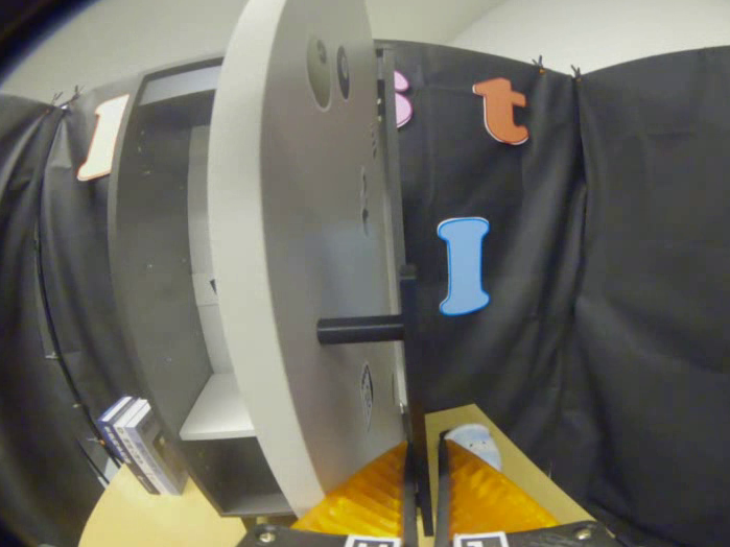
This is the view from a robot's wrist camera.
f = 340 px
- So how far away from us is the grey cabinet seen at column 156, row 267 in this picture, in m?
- It's roughly 0.478 metres from the lens.
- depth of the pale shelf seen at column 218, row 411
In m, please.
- Somewhere near 0.473 metres.
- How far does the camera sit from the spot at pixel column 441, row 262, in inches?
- I'd estimate 36.5 inches.
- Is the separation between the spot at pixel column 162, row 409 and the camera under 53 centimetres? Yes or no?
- yes
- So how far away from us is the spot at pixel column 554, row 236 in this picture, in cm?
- Approximately 92.0 centimetres.
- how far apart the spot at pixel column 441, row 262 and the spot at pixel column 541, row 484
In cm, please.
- I get 69.8 centimetres.
